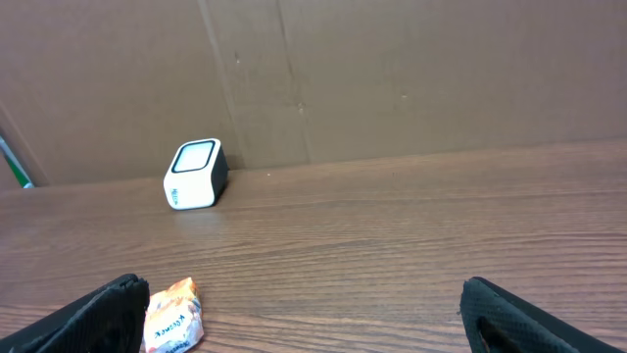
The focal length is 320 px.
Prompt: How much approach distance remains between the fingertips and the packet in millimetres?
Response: 138

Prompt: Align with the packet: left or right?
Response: left

